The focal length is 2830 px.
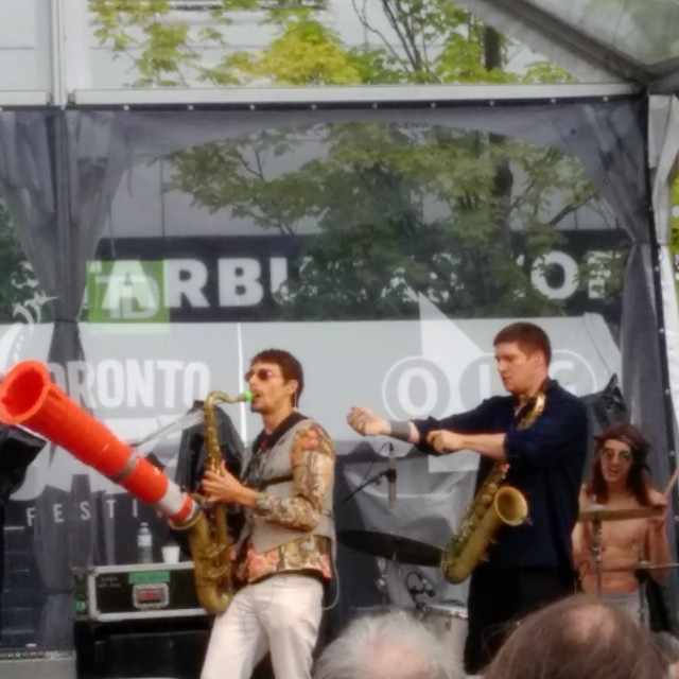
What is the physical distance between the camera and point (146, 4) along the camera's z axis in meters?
11.2

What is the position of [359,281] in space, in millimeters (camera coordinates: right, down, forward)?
(79, -233, 11399)

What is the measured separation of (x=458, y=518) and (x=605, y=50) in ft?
6.50

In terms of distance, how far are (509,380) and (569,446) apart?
43cm

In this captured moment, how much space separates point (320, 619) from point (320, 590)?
358mm

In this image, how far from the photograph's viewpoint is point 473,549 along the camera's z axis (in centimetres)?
1021

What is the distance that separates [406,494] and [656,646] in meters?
7.72

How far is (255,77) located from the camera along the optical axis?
37.2 feet

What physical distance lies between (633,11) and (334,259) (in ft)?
5.10

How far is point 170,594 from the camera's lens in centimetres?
1085

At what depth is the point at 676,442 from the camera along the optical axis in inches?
453

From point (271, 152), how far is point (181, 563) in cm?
174

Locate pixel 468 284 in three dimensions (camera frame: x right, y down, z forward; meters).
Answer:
(0.52, -0.22, 11.49)

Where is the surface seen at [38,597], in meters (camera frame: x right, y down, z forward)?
(-1.15, 0.99, 10.83)

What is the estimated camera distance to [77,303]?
1103 cm

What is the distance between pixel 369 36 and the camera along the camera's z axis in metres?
11.4

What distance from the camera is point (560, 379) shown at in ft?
37.8

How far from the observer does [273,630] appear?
9.94 metres
